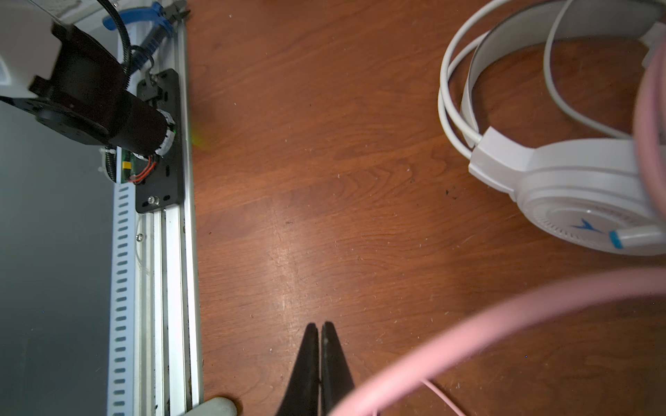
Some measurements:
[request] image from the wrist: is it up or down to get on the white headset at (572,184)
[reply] Up.
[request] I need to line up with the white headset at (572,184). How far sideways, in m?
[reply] 0.158 m right.
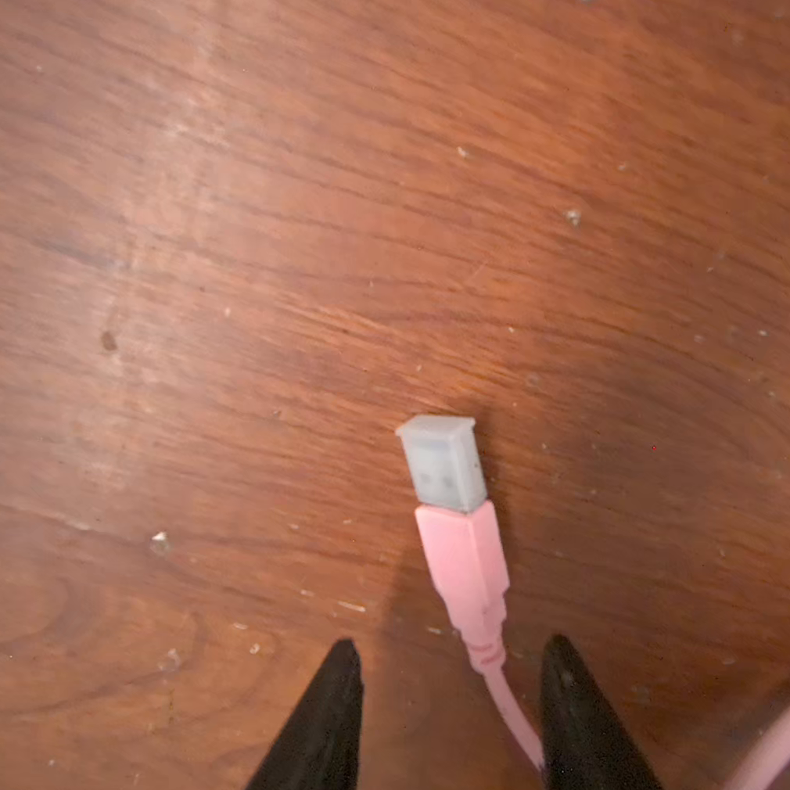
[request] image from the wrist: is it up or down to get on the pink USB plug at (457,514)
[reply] Up.
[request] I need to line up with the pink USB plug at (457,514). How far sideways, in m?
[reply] 0.003 m right.
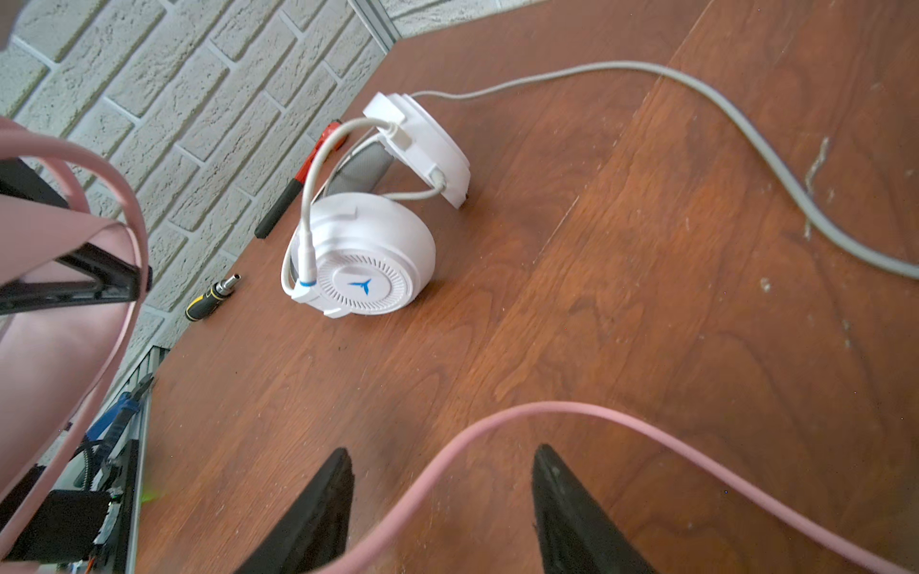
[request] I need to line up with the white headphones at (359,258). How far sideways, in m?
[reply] 0.048 m left.
